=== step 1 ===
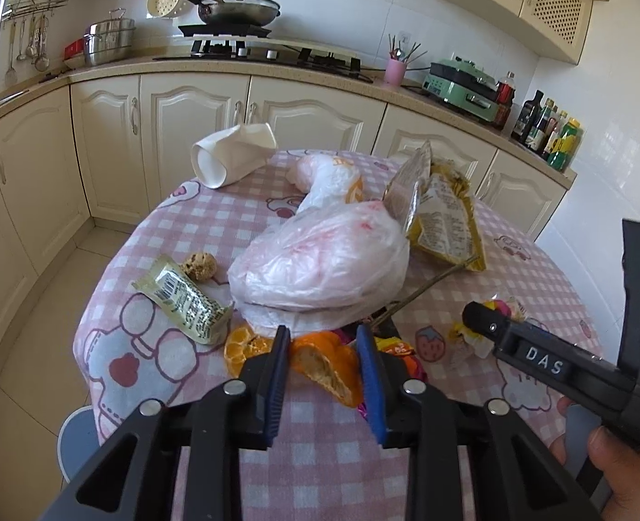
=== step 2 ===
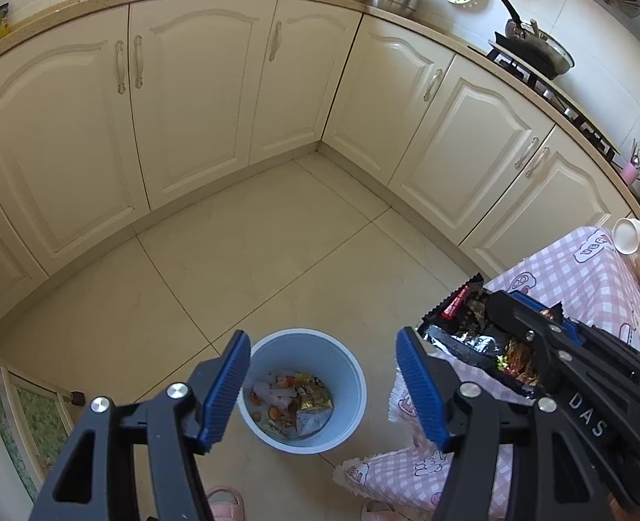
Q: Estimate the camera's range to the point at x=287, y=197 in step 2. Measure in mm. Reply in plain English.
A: The depth is 1147mm.
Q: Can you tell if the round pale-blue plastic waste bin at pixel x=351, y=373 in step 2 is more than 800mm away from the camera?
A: no
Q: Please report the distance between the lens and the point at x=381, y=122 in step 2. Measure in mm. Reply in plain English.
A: The point at x=381, y=122 in step 2 sits about 1063mm away.
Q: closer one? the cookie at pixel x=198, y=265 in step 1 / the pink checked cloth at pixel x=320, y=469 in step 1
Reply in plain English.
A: Looks like the pink checked cloth.
